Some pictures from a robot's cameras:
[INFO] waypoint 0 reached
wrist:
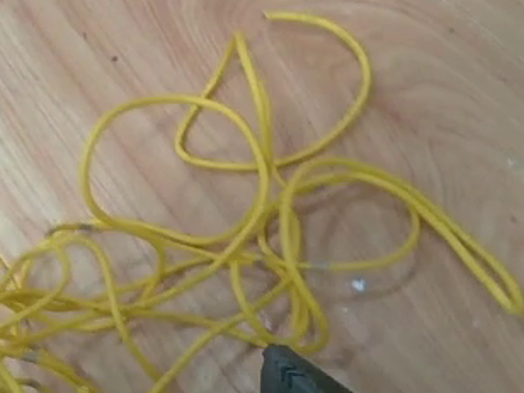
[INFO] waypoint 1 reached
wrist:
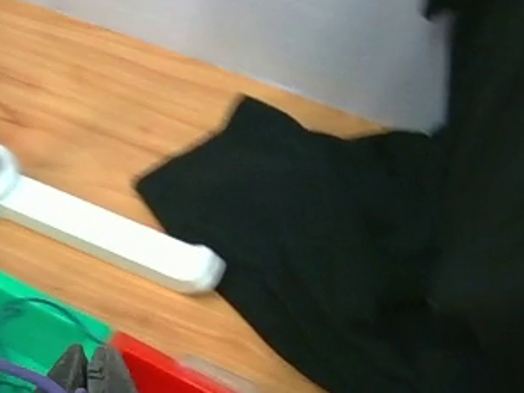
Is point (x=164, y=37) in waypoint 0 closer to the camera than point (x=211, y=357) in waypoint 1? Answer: Yes
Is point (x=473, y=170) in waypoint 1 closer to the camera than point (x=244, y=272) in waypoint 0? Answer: No
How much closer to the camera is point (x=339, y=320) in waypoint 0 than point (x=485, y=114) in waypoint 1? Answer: 238 millimeters
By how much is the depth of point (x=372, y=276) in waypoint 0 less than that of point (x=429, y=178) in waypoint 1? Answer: 397 millimeters
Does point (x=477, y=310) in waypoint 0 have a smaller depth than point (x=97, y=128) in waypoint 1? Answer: Yes
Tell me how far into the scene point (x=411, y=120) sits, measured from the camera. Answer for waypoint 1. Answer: 639 millimeters
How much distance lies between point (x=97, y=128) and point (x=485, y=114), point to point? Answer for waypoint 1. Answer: 307 millimeters
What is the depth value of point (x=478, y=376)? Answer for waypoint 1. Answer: 318 millimeters
